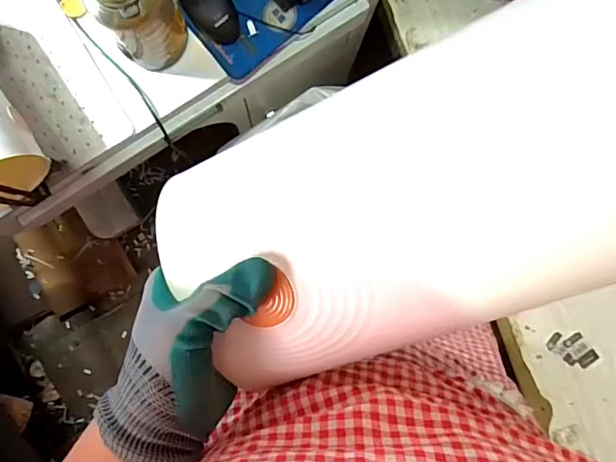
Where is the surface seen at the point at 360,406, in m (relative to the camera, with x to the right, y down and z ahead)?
(0.028, 0.100, 0.274)

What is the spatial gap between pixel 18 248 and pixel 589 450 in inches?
58.10

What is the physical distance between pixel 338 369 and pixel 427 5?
2.312 feet

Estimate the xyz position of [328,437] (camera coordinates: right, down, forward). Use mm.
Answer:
(10, 112, 260)

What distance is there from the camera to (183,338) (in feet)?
0.780

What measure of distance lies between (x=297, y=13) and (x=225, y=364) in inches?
24.51

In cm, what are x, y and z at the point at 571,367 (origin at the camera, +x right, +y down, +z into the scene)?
(42.6, 22.7, 84.2)

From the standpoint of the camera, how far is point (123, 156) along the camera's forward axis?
759mm

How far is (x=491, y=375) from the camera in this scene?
48.6 cm

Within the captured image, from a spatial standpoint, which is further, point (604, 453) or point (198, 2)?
point (604, 453)

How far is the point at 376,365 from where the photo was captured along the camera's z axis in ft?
1.155

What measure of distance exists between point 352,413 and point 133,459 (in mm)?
123

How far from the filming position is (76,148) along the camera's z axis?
2.360 ft

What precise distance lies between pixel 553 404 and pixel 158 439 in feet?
2.567

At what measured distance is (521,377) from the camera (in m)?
0.848

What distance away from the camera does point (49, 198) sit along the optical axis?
2.394ft

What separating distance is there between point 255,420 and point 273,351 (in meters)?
0.063

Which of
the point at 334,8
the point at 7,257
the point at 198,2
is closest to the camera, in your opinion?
the point at 198,2

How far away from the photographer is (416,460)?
23.0 centimetres

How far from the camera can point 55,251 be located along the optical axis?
142.0 centimetres

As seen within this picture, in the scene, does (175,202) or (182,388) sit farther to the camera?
(175,202)

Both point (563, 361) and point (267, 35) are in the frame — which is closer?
point (267, 35)

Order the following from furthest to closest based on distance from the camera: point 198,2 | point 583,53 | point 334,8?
point 334,8
point 198,2
point 583,53
